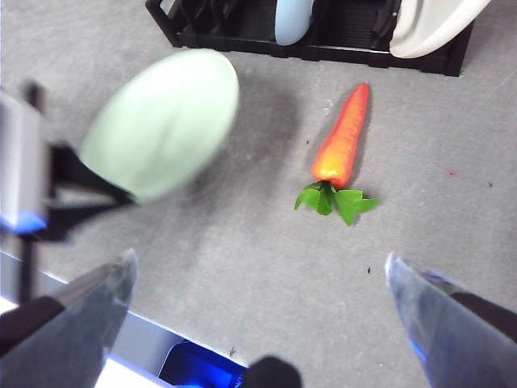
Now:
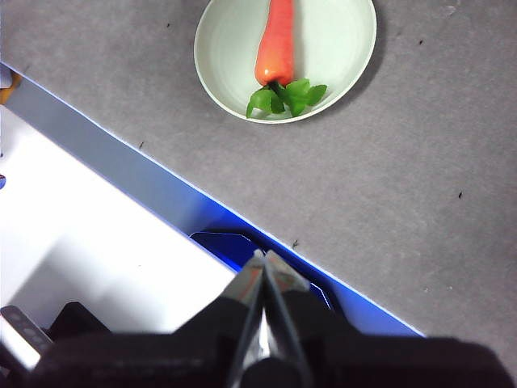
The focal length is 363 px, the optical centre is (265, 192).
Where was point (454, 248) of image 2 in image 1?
[375, 323]
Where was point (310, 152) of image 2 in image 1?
[232, 256]
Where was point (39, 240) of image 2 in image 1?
out of view
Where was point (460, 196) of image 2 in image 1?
[368, 271]
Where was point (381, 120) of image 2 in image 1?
[288, 215]
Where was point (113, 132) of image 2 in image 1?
[52, 274]
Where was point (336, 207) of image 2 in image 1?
[263, 305]
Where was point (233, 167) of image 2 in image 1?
[165, 285]
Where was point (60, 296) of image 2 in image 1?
out of view
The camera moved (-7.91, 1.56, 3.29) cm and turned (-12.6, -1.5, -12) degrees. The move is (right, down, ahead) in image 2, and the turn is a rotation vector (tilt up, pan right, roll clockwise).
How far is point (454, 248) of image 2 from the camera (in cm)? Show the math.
Same point in image 1: (375, 323)
Lens distortion: small
With the camera's turn undone = (375, 323) rotated by (12.6, 1.5, 12) degrees = (359, 259)
Parallax in x = 359 - 454 = -95 px
Pixels from centre = 359 - 265 = 94 px
Depth = (focal length · move right - pixels from centre · move ahead) / parallax = (363 · (-7.91) - 94 · 3.29) / (-95) = (-2871.33 - 309.26) / (-95) = -3180.59 / (-95) = 33.5 cm
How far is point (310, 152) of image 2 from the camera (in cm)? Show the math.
Same point in image 1: (232, 256)
Lens distortion: small
With the camera's turn undone = (232, 256) rotated by (12.6, 1.5, 12) degrees = (238, 169)
Parallax in x = 238 - 310 = -72 px
Pixels from centre = 238 - 265 = -27 px
Depth = (focal length · move right - pixels from centre · move ahead) / parallax = (363 · (-7.91) - (-27) · 3.29) / (-72) = (-2871.33 - (-88.83)) / (-72) = -2782.5 / (-72) = 38.6 cm
